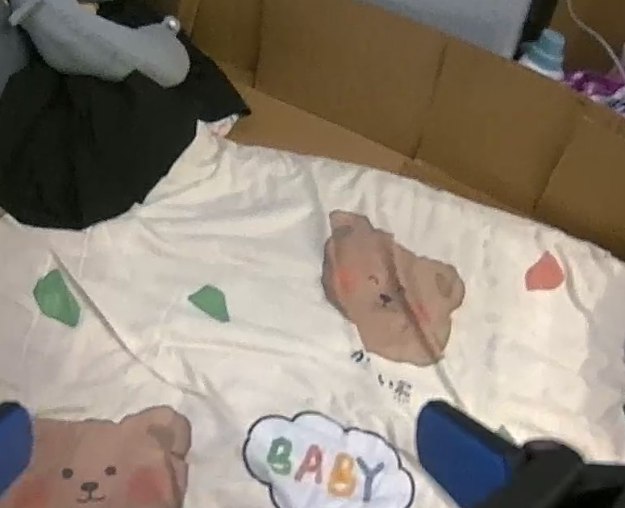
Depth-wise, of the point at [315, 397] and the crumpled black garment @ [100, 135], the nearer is the point at [315, 397].
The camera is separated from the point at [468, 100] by 0.81m.
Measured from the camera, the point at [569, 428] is 0.64m away.
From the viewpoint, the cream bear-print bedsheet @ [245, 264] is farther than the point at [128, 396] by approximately 0.13m.
